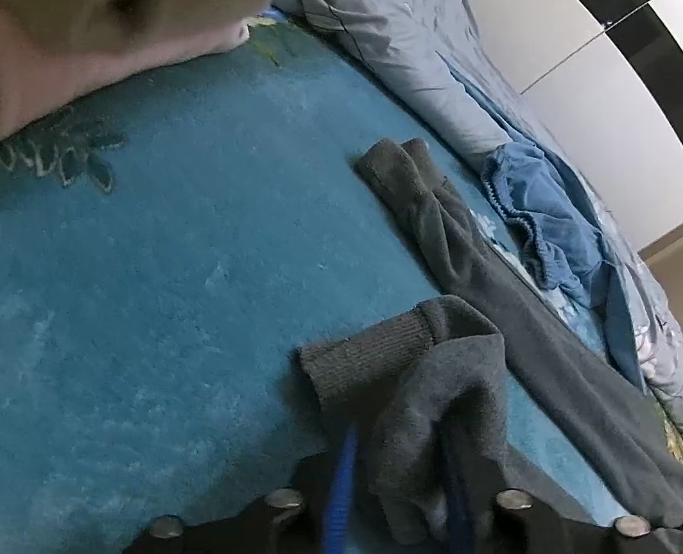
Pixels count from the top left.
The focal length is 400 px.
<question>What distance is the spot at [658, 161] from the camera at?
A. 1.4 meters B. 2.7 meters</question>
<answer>A. 1.4 meters</answer>
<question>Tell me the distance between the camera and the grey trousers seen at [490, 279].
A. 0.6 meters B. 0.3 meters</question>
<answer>B. 0.3 meters</answer>
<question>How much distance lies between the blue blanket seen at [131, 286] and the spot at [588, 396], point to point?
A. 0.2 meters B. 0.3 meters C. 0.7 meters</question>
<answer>B. 0.3 meters</answer>
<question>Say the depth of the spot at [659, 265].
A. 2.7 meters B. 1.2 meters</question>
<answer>A. 2.7 meters</answer>
